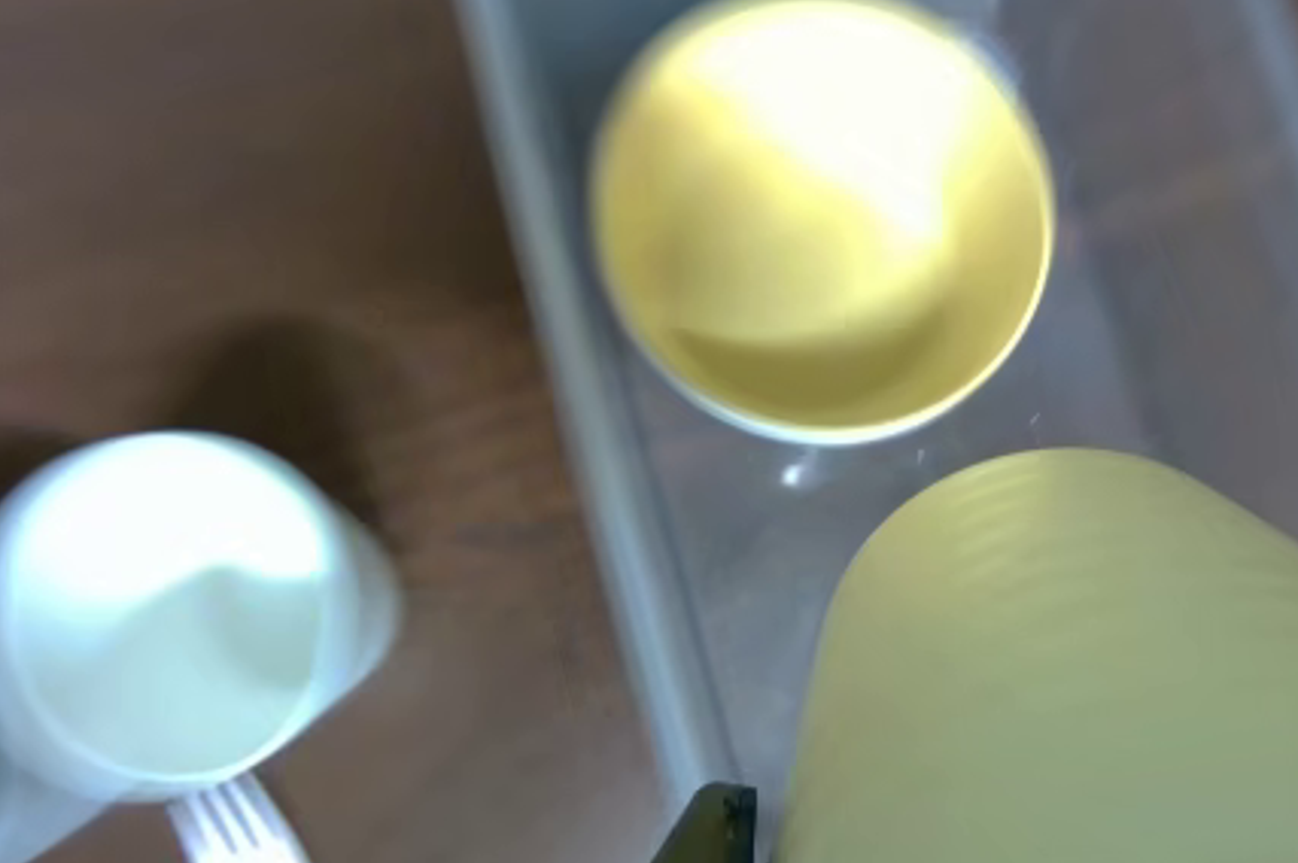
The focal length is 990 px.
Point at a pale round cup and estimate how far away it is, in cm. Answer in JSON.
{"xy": [177, 594], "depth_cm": 22.7}
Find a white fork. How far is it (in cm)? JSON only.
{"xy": [238, 840], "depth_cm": 28.0}
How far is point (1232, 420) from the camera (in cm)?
32.6
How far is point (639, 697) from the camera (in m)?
0.30
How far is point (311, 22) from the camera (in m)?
0.31
